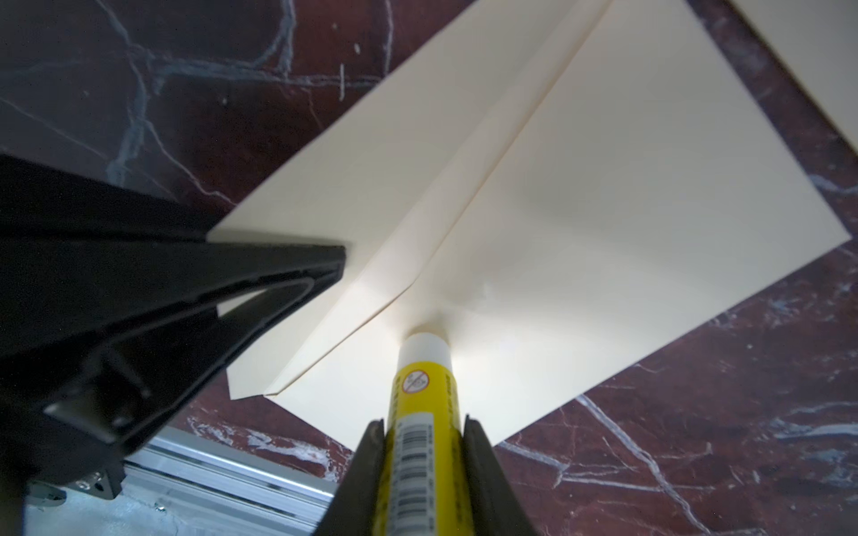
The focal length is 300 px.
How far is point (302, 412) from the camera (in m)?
0.170
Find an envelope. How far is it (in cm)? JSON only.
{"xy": [627, 209], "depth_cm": 10.0}
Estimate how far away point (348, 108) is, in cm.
9.8
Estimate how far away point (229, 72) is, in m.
0.097
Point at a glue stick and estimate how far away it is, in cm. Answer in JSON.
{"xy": [425, 390], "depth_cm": 10.1}
